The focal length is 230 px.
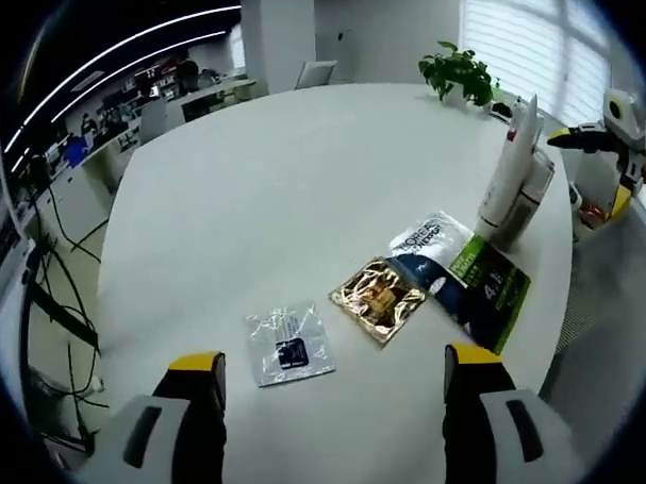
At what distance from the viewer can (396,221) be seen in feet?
0.810

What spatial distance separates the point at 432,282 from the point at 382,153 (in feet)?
0.864

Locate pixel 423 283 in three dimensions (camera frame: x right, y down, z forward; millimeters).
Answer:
(91, 38, 189)

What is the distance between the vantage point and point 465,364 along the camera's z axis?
0.245ft

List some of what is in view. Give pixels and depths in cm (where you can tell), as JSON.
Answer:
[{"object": "tube", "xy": [511, 167], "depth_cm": 14.7}, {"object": "white-blue sachet", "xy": [432, 237], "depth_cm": 22.5}, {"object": "small clear sachet", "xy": [290, 349]}, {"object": "gold sachet", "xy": [380, 300], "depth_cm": 18.2}, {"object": "green-black packet", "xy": [493, 293], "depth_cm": 17.2}, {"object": "potted plant", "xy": [461, 70]}]

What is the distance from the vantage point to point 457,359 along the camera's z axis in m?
0.080

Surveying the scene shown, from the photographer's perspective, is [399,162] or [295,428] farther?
[399,162]

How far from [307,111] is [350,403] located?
0.678 meters

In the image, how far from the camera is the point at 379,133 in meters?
0.440

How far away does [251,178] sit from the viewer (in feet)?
1.070

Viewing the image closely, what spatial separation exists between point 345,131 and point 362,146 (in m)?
0.088

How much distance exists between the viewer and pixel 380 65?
2143mm

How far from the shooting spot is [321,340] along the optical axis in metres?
0.162

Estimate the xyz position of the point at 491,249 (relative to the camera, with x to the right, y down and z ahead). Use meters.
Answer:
(0.194, 0.008, 0.207)

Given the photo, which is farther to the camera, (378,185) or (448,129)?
(448,129)

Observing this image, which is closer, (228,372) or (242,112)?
(228,372)

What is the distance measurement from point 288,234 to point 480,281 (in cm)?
20.8

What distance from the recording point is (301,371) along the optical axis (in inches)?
5.73
